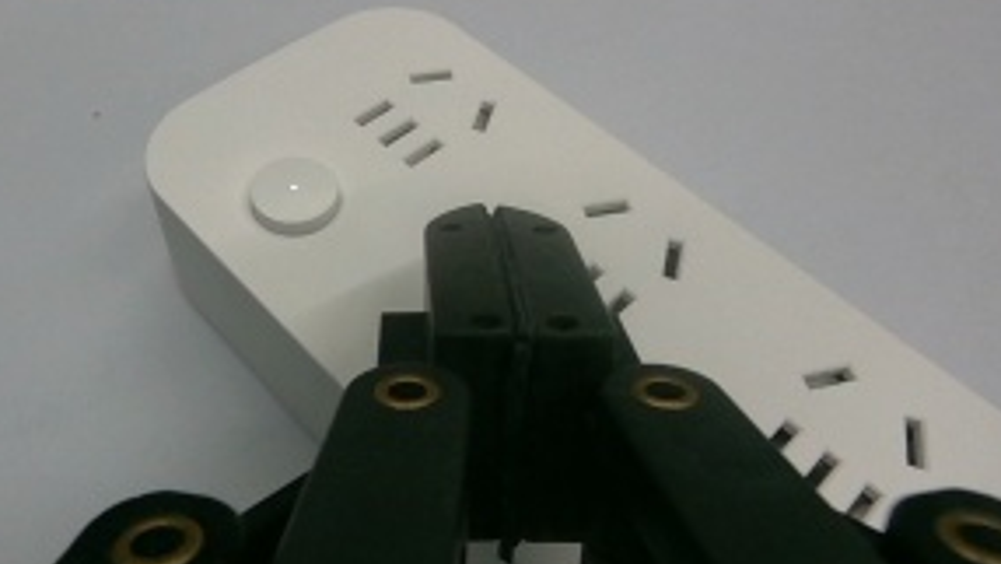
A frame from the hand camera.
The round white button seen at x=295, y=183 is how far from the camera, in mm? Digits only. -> 121
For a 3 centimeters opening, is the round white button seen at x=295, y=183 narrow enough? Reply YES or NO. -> YES.
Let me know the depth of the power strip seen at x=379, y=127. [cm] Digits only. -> 13.1
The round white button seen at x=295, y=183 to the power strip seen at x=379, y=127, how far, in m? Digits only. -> 0.020
